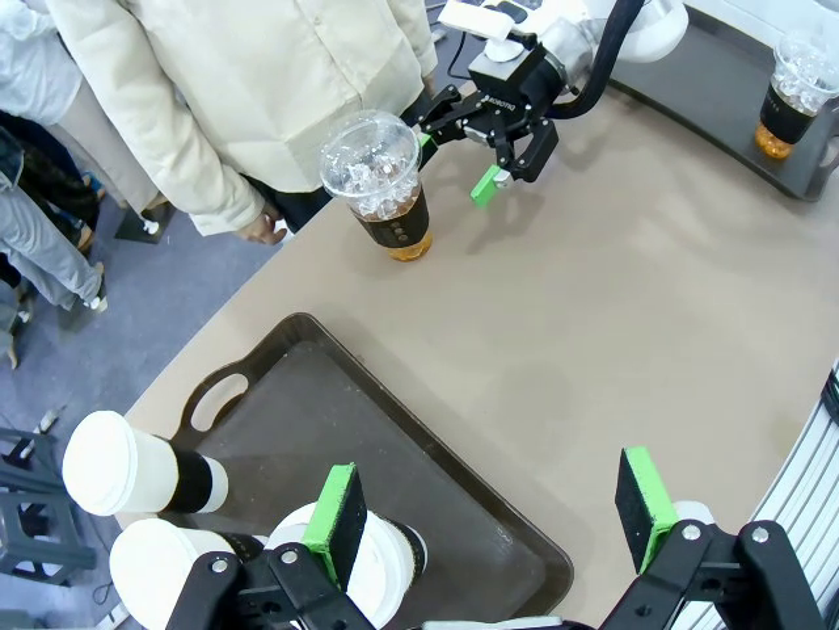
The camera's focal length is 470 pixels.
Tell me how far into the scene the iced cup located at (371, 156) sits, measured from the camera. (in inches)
Roughly 15.0 in.

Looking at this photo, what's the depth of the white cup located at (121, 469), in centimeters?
It's about 31.1 cm away.

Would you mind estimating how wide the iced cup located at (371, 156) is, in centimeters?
About 8.1 cm, judging by the image.

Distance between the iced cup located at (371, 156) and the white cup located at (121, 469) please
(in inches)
Approximately 12.9 in.

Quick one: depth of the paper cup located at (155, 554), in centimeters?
It's roughly 28.0 cm from the lens.

